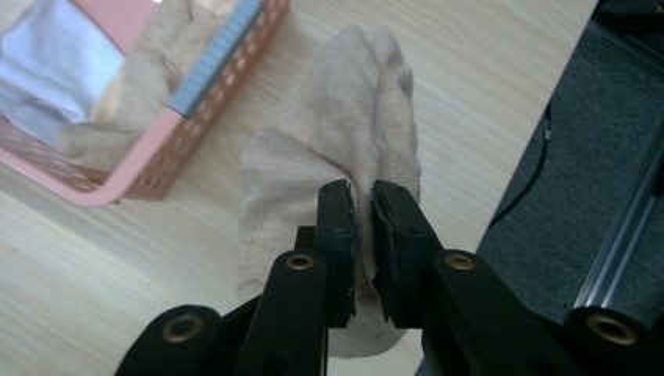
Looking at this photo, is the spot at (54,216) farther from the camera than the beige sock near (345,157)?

Yes

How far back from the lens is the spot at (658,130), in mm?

It's roughly 992mm from the lens.

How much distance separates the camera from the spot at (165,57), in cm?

Estimated at 25.4cm.

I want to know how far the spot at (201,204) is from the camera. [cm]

The spot at (201,204) sits about 25.4cm away.

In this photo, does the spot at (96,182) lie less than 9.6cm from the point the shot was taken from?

No

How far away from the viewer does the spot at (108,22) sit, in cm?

Roughly 26.5cm from the viewpoint.

